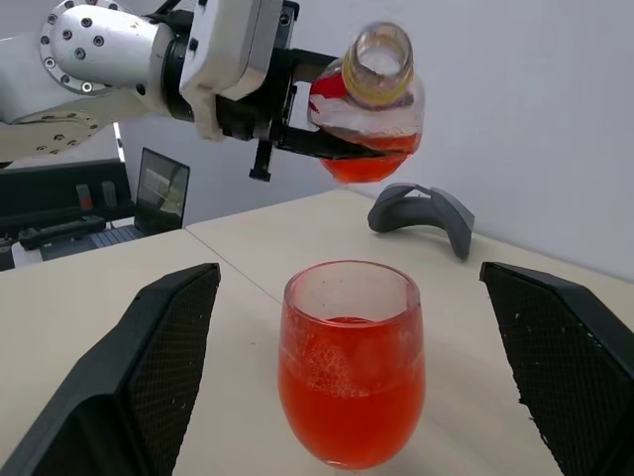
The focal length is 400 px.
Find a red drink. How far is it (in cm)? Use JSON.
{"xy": [352, 402], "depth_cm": 18.0}
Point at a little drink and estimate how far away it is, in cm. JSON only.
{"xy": [362, 165], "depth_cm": 22.8}
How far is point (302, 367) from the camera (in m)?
0.19
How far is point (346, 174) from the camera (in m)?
0.24
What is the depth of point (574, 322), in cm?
6.8
